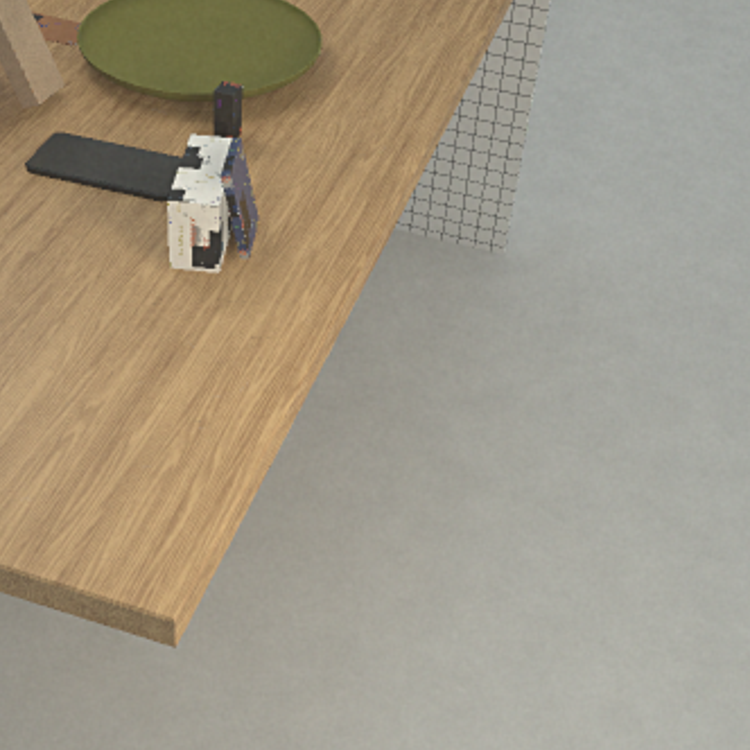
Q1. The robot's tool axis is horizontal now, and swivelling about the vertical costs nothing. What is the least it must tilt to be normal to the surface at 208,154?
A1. 90°

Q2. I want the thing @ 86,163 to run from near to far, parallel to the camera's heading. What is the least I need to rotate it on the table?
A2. 79°

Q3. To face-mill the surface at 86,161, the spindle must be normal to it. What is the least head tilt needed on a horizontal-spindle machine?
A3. 90°

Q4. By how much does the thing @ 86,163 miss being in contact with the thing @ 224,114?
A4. 2.1 inches

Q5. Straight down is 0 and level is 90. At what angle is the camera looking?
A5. 49°

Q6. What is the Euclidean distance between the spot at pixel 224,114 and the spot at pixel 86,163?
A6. 5.7 inches

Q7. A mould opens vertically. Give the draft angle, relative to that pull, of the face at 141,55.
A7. 90°

